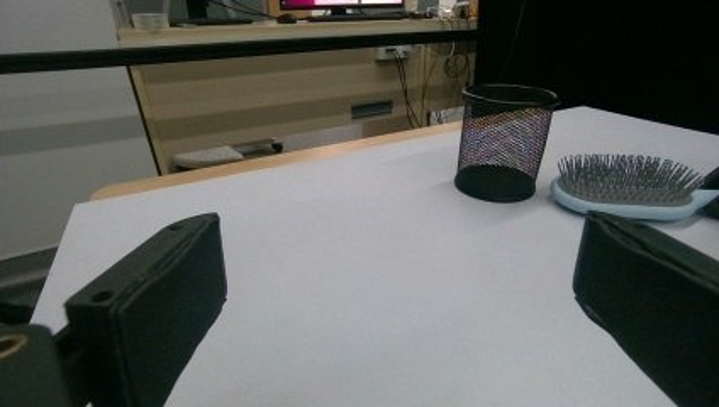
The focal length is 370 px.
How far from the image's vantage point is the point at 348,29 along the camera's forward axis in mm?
1443

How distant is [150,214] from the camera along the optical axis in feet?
1.159

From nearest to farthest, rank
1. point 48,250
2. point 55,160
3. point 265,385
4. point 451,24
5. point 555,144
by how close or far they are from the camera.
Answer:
point 265,385 → point 555,144 → point 55,160 → point 48,250 → point 451,24

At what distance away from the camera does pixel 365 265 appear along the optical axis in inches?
10.96

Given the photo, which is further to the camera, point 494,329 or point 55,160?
point 55,160

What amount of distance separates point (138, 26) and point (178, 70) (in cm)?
16.5

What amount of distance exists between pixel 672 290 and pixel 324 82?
1.539 meters

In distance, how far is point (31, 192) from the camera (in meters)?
1.180

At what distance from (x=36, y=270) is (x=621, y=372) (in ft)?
5.510

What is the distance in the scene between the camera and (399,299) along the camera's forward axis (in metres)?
0.245

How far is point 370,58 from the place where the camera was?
60.82 inches

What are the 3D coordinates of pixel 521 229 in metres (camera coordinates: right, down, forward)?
(0.139, 0.022, 0.317)

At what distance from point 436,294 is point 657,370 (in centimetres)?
18.0

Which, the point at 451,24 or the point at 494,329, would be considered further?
the point at 451,24

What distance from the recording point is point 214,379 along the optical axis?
19.3 centimetres

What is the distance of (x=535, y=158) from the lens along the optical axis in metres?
0.348

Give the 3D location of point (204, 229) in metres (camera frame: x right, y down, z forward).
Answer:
(-0.034, 0.006, 0.081)
